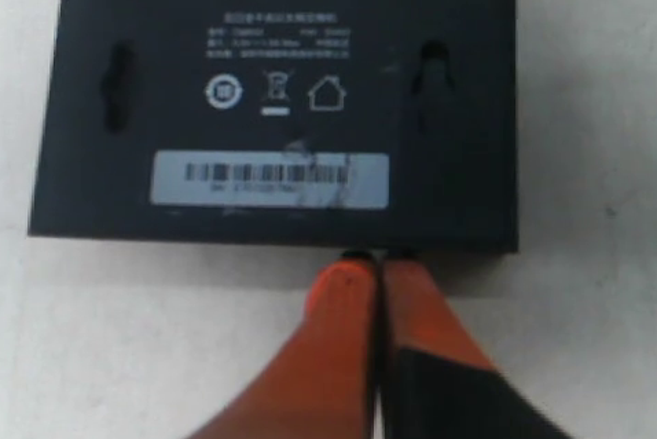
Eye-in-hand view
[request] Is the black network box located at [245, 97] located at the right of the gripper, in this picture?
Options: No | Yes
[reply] No
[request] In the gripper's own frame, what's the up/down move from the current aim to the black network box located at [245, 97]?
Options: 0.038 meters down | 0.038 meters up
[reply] 0.038 meters up
